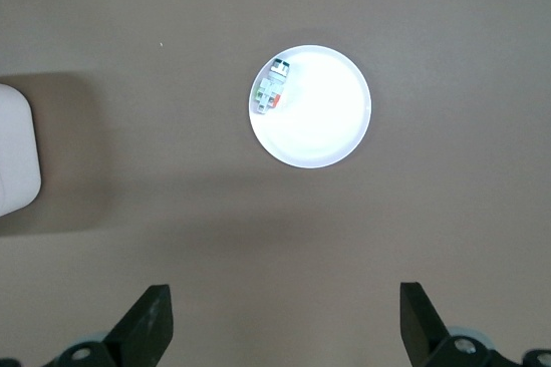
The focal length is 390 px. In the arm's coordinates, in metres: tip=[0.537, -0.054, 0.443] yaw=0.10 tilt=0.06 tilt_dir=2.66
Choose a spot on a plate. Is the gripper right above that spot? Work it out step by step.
Plate: at (324, 123)
Spot straight below the gripper: (316, 166)
Error right in the picture ≈ 0.012 m
Error up in the picture ≈ 0.064 m
Picture right, in the arm's axes = (cos(yaw), sin(yaw)) = (cos(0.10), sin(0.10)) = (0.995, 0.100)
Picture up, in the arm's axes = (-sin(yaw), cos(yaw)) = (-0.100, 0.995)
Move = error right · picture right + error up · picture up = 0.012 · (0.995, 0.100) + 0.064 · (-0.100, 0.995) = (0.006, 0.065) m
Target = tip + move = (0.537, -0.054) + (0.006, 0.065) = (0.543, 0.011) m
Length of the move = √(0.006² + 0.065²) = 0.065 m
Lined up (within 0.02 m)? 0.065 ≥ 0.02, so no
